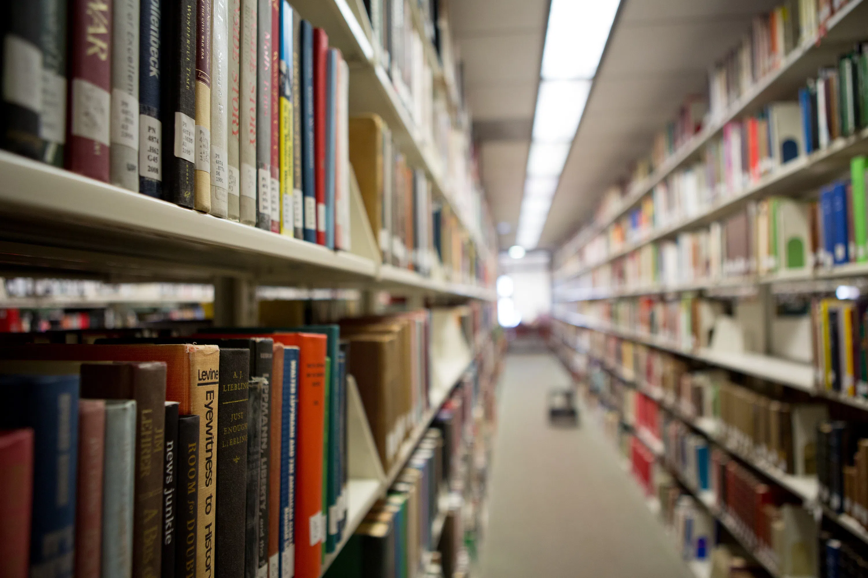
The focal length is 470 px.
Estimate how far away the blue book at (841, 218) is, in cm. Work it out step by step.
Edge pixels: (839, 182), (841, 264)
Real size ≈ 26.3 cm
Size in the image = √((841 − 839)² + (264 − 182)²) = 82 px
Depth = focal length × real size ÷ size in the image = 470 × 26.3 ÷ 82 = 150.7 cm
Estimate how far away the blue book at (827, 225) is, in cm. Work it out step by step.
Edge pixels: (826, 186), (828, 266)
Real size ≈ 26.9 cm
Size in the image = √((828 − 826)² + (266 − 186)²) = 80 px
Depth = focal length × real size ÷ size in the image = 470 × 26.9 ÷ 80 = 158.0 cm
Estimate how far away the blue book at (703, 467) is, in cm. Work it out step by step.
Edge pixels: (702, 445), (702, 489)
Real size ≈ 24.8 cm
Size in the image = 489 − 445 = 44 px
Depth = focal length × real size ÷ size in the image = 470 × 24.8 ÷ 44 = 264.9 cm
